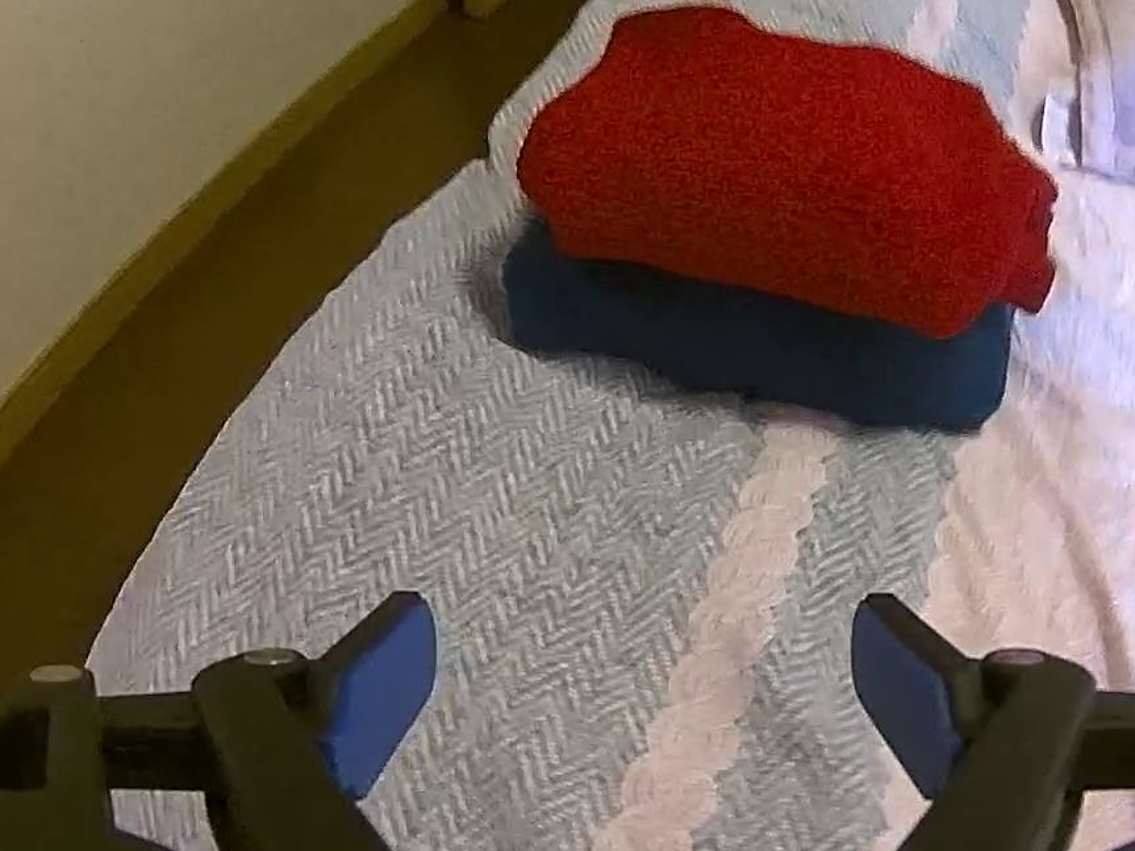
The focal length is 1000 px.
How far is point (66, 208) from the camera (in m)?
1.181
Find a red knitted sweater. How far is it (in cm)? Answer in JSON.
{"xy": [783, 167], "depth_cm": 49.3}
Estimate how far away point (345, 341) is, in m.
0.538
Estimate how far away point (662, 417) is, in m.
0.528
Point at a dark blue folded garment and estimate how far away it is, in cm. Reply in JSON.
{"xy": [756, 351], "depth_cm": 52.5}
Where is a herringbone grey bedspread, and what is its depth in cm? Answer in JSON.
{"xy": [454, 483], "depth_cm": 48.9}
